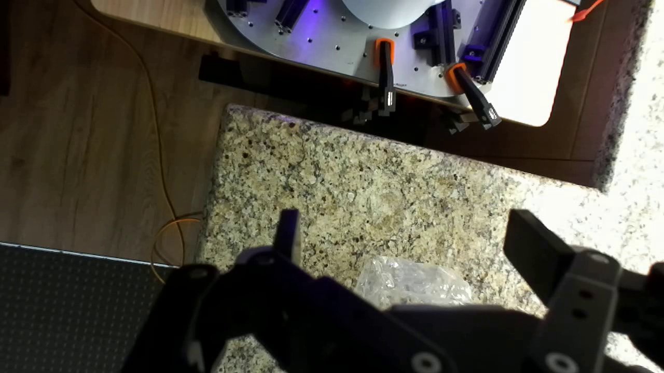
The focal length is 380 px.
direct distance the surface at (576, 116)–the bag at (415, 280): 45.1cm
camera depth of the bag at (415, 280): 47.9cm
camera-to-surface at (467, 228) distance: 53.8cm
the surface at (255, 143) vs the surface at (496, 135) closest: the surface at (255, 143)
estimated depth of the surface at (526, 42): 59.2cm
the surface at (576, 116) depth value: 67.4cm
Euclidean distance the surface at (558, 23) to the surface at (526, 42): 6.5cm
